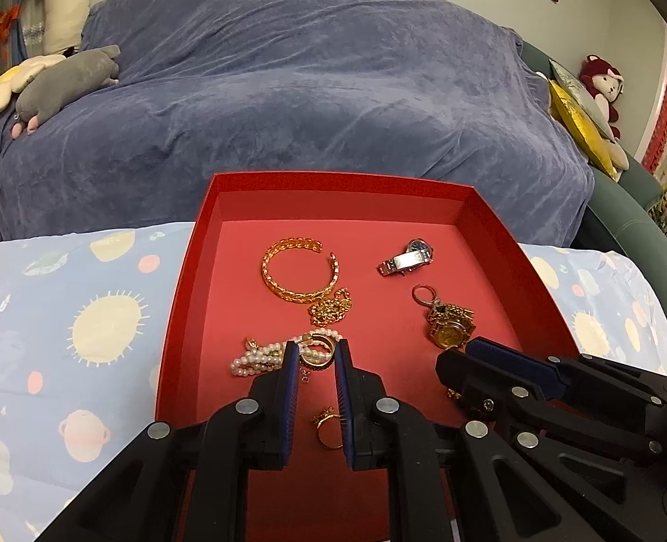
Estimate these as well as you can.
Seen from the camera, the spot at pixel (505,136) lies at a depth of 67 centimetres.
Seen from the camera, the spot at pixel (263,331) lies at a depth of 18 centimetres.
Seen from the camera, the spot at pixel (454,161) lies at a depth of 65 centimetres.
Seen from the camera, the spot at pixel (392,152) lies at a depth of 61 centimetres.
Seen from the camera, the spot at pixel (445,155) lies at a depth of 64 centimetres.
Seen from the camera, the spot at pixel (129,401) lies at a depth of 13 centimetres.
